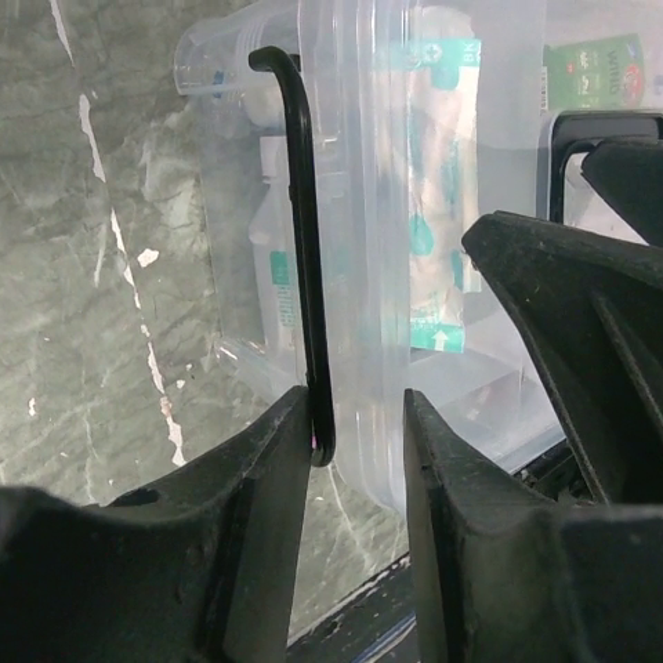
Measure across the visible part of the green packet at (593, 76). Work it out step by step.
Actual span ≈ 2.0 cm
Edges: (592, 42), (594, 108)
Span in pixels = √((594 − 592)² + (108 − 42)²) = 66 px
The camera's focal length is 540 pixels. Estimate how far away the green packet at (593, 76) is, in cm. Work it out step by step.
Distance = focal length × actual span / span in pixels = 540 × 2.0 / 66 = 16.4 cm
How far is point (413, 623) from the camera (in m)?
0.419
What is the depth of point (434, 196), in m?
0.144
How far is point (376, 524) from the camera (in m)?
0.365
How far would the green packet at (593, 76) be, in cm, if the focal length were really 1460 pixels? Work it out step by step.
Distance = focal length × actual span / span in pixels = 1460 × 2.0 / 66 = 44.2 cm
